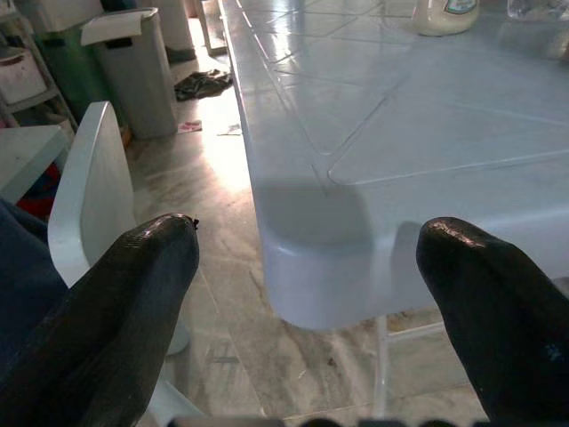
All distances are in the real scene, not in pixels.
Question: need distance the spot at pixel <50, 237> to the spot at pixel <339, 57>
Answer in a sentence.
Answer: distance from the spot at pixel <50, 237> to the spot at pixel <339, 57> is roughly 0.312 meters

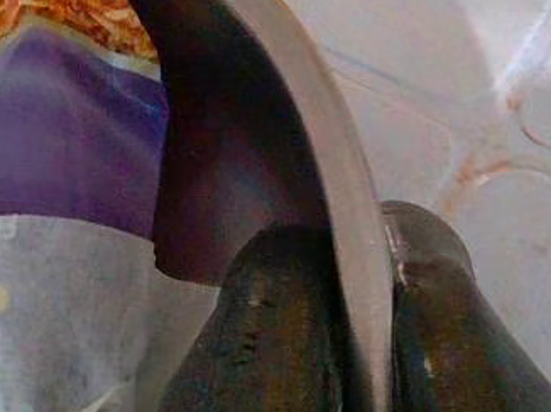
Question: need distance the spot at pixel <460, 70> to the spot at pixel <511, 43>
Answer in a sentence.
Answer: distance from the spot at pixel <460, 70> to the spot at pixel <511, 43> is roughly 0.011 meters

